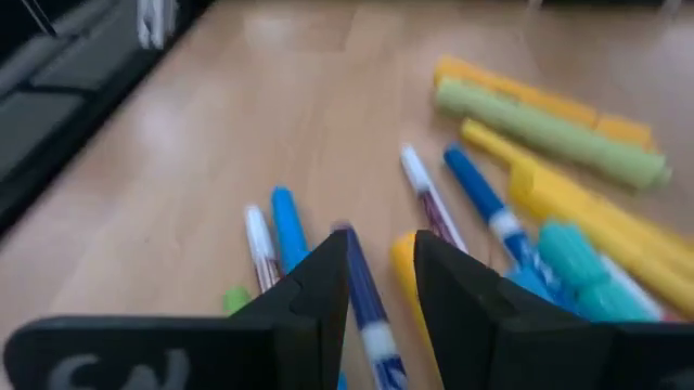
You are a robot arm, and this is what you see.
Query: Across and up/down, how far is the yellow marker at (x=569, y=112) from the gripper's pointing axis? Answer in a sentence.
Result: The gripper should go 117 millimeters to the right and 31 millimeters up.
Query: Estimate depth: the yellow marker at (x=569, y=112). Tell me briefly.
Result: 199 millimeters or so.
